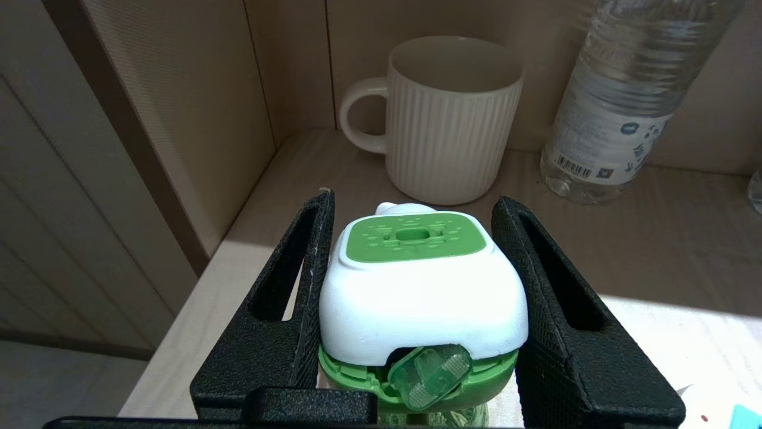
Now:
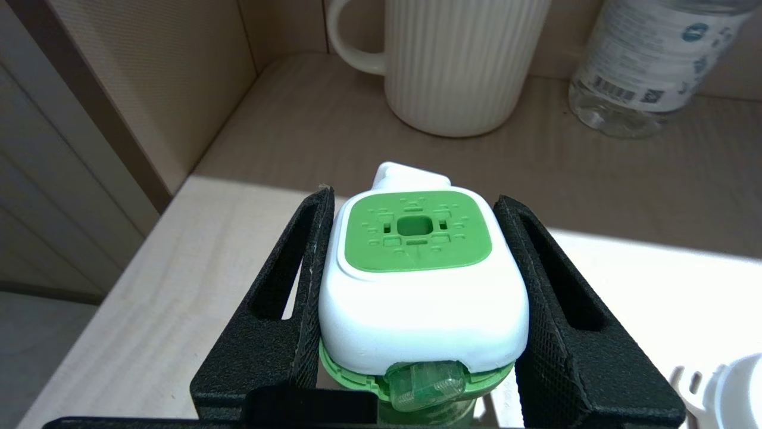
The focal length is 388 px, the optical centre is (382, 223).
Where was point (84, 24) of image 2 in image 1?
[162, 132]
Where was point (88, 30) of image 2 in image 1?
[164, 136]
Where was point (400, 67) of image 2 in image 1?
[399, 145]
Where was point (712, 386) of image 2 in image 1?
hidden
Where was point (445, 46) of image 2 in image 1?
[436, 136]
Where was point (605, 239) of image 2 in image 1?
hidden
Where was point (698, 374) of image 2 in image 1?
hidden
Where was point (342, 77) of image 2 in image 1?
[348, 151]
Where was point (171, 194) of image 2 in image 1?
[208, 257]
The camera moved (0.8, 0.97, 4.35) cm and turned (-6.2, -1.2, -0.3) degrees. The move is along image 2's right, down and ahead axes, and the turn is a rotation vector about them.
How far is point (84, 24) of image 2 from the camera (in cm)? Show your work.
Same point in image 1: (162, 132)
Lens distortion: small
Corrected for the turn = (162, 132) rotated by (6.2, 1.2, 0.3) degrees = (166, 87)
Disparity in x = 166 - 84 = 82 px
Pixels from centre = 166 - 382 = -216 px
Depth = (focal length × move right - pixels from centre × move ahead) / disparity = (388 × 0.8 - (-216) × 4.35) / 82 = (310.4 - (-939.6)) / 82 = 1250 / 82 = 15.2 cm
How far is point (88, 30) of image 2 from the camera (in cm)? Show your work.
Same point in image 1: (164, 136)
Lens distortion: small
Corrected for the turn = (164, 136) rotated by (6.2, 1.2, 0.3) degrees = (169, 91)
Disparity in x = 169 - 88 = 81 px
Pixels from centre = 169 - 382 = -213 px
Depth = (focal length × move right - pixels from centre × move ahead) / disparity = (388 × 0.8 - (-213) × 4.35) / 81 = (310.4 - (-926.55)) / 81 = 1236.95 / 81 = 15.3 cm
